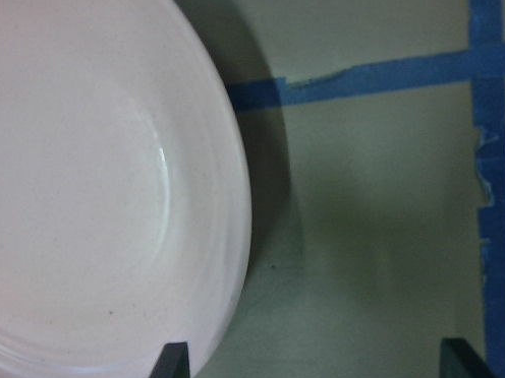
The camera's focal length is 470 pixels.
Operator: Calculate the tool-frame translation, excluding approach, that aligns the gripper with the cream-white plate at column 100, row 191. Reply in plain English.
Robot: To line the gripper up with the cream-white plate at column 100, row 191 in its own frame, it should move 8.2 centimeters left and 5.3 centimeters up.
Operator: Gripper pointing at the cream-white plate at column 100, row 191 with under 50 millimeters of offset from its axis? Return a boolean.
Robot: False
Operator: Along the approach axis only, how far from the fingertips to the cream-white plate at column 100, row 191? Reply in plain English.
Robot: Only counting the approach direction, the cream-white plate at column 100, row 191 is forward of the fingertip plane by 3.3 centimeters.
